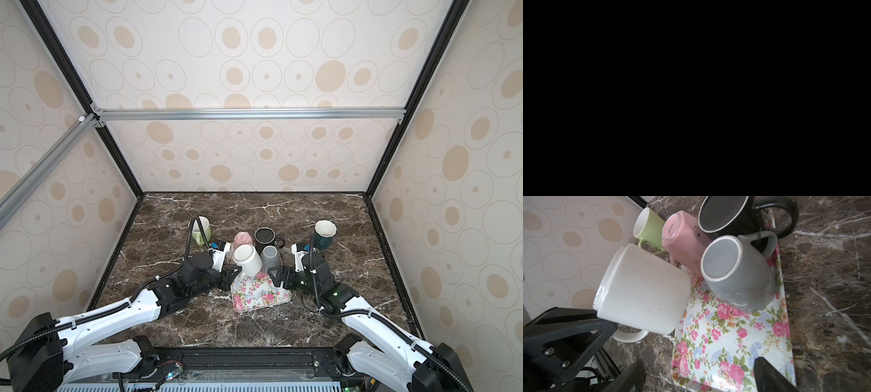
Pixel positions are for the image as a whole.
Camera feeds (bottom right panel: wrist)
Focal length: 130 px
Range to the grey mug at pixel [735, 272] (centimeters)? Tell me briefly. About 13 cm.
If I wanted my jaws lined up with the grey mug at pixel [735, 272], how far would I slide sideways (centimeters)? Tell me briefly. 4 cm to the right, more or less.
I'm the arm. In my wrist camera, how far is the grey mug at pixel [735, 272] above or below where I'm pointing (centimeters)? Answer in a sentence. It's 5 cm up.
